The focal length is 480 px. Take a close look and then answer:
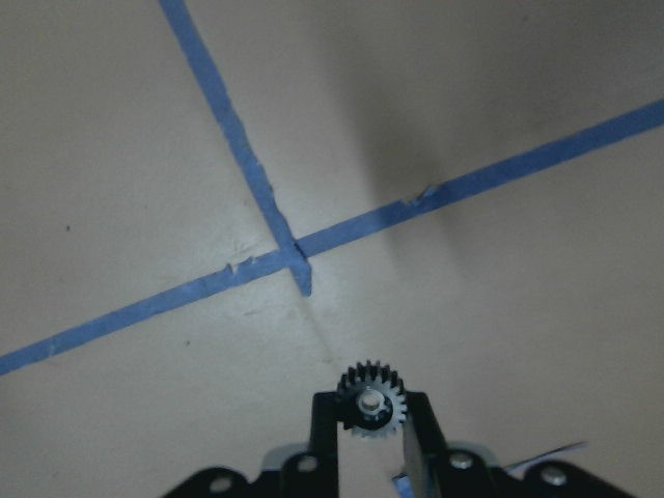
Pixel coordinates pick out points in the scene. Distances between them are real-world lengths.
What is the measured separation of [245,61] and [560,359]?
196 millimetres

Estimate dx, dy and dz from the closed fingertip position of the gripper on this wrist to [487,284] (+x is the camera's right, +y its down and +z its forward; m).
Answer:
(0.058, -0.041, 0.060)

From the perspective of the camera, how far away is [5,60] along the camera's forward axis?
7.87 inches

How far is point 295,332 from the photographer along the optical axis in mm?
235

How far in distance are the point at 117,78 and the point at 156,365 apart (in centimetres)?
14.0

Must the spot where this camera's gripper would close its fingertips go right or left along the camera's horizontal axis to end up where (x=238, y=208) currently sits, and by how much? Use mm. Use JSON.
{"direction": "left", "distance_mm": 55}

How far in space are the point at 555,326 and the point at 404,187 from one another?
0.321ft

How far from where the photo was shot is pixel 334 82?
0.194m

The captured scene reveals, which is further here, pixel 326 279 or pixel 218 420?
pixel 218 420

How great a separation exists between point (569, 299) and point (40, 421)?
284 mm

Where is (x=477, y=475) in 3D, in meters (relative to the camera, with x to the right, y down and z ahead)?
(0.032, 0.051, 0.108)

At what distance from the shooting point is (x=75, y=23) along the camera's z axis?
19.3cm

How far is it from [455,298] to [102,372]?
0.607 feet

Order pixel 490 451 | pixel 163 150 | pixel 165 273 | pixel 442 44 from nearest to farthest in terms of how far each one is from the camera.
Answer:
pixel 442 44 < pixel 163 150 < pixel 165 273 < pixel 490 451

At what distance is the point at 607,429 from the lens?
0.243 m

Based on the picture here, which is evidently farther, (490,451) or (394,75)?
(490,451)

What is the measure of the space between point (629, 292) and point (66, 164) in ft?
0.845

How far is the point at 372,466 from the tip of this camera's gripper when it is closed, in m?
0.116

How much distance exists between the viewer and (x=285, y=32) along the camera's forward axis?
0.189 metres

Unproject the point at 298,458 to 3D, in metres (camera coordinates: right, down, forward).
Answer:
(-0.009, 0.051, 0.117)

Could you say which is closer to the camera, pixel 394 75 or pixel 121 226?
pixel 394 75

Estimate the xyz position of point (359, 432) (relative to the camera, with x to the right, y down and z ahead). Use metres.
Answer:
(0.007, 0.053, 0.140)

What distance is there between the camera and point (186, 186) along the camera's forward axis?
21.4 centimetres

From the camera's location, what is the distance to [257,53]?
19.3cm

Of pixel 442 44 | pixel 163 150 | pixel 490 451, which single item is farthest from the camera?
pixel 490 451

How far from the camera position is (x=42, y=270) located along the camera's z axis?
234mm

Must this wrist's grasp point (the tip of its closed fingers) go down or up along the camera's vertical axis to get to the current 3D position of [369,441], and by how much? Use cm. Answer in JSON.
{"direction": "down", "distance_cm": 4.3}
